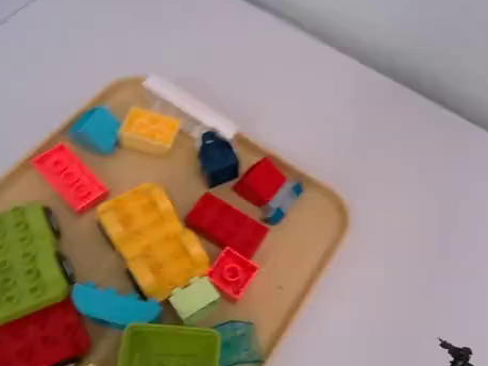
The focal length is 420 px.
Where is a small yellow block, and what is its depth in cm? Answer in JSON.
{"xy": [148, 131], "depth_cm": 37.2}
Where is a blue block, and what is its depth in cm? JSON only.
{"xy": [96, 129], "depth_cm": 36.1}
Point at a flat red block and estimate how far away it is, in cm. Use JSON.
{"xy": [228, 222], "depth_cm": 34.8}
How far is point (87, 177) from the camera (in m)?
0.36
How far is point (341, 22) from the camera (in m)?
0.48
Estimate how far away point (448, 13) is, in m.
0.42
